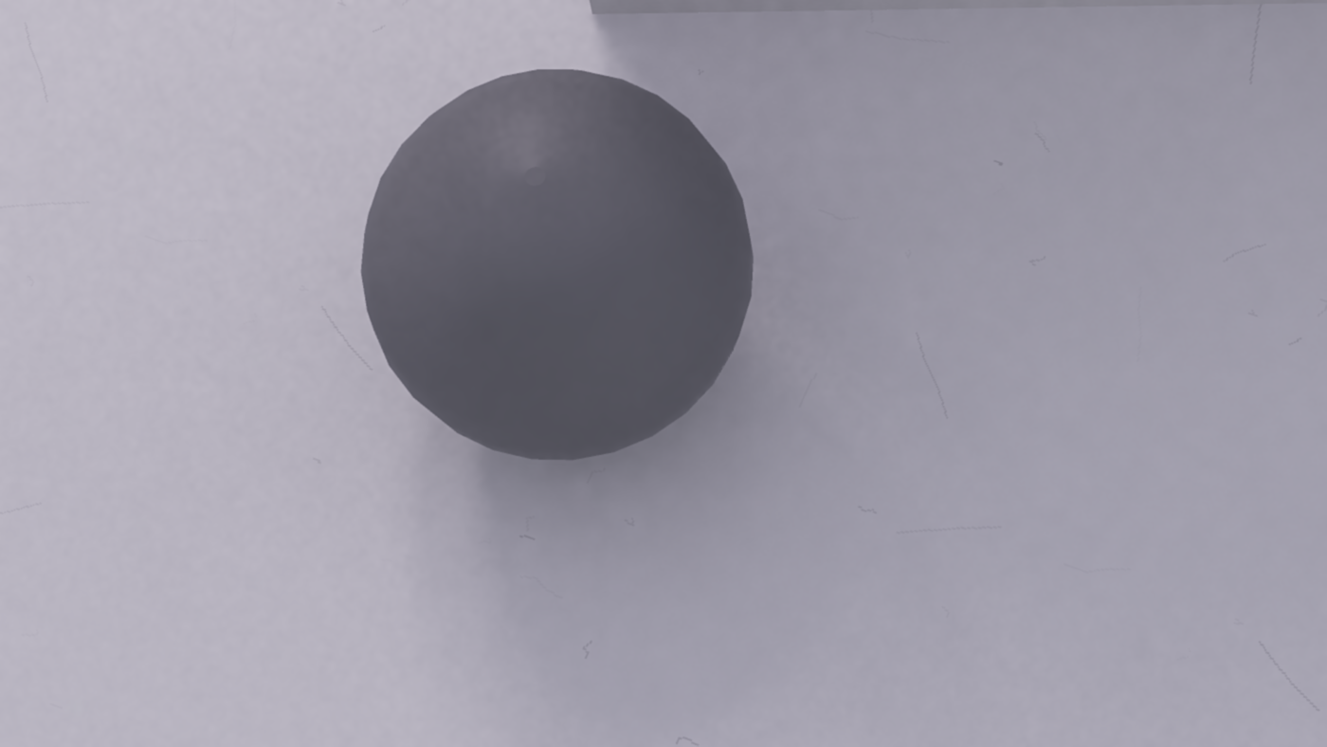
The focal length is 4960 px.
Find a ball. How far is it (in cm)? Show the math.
Position in the image: (557, 264)
Edge pixels: (365, 301), (748, 227)
Size in pixels = √((748 − 365)² + (301 − 227)²) = 390 px
Actual size ≈ 5.6 cm
Distance from the camera = focal length × actual size ÷ size in pixels = 4960 × 5.6 ÷ 390 = 71.2 cm
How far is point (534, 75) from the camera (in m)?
0.710
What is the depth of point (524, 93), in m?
0.704
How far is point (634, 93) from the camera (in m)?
0.709
